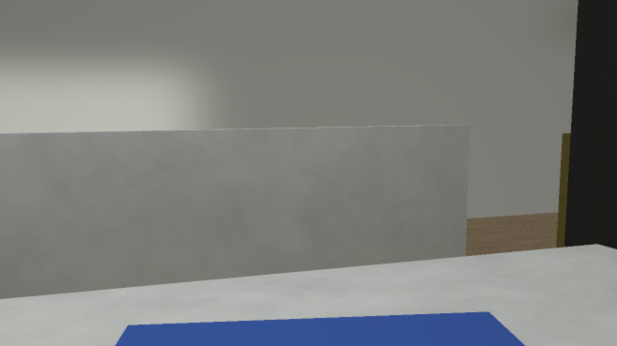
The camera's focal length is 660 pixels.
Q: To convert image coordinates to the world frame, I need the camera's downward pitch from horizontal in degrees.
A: 6
